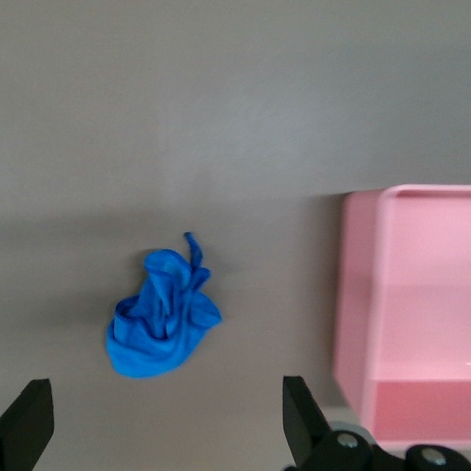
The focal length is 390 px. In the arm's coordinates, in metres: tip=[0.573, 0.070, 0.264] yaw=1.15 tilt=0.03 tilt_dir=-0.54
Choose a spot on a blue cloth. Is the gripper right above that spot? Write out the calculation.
Blue cloth: at (158, 324)
Going straight down, the gripper lands at: (181, 272)
Offset right in the image ~ -0.024 m
Offset up in the image ~ -0.054 m
Image right, in the arm's axes = (cos(yaw), sin(yaw)) = (cos(1.15), sin(1.15)) = (0.408, 0.913)
Image up, in the arm's axes = (-sin(yaw), cos(yaw)) = (-0.913, 0.408)
Move = offset right * image right + offset up * image up = -0.024 * (0.408, 0.913) + (-0.054) * (-0.913, 0.408) = (0.040, -0.044) m
Goal = tip + move = (0.573, 0.070) + (0.040, -0.044) = (0.613, 0.026) m
Distance to move = sqrt(0.040**2 + (-0.044)**2) = 0.059 m
Lined up (within 0.02 m)? 0.059 >= 0.02, so no
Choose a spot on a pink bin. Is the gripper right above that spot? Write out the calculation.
Pink bin: at (425, 347)
Going straight down, the gripper lands at: (181, 272)
Offset right in the image ~ 0.275 m
Offset up in the image ~ -0.100 m
Image right, in the arm's axes = (cos(yaw), sin(yaw)) = (cos(1.15), sin(1.15)) = (0.408, 0.913)
Image up, in the arm's axes = (-sin(yaw), cos(yaw)) = (-0.913, 0.408)
Move = offset right * image right + offset up * image up = 0.275 * (0.408, 0.913) + (-0.100) * (-0.913, 0.408) = (0.204, 0.210) m
Goal = tip + move = (0.573, 0.070) + (0.204, 0.210) = (0.777, 0.280) m
Distance to move = sqrt(0.204**2 + 0.210**2) = 0.293 m
Lined up (within 0.02 m)? 0.293 >= 0.02, so no
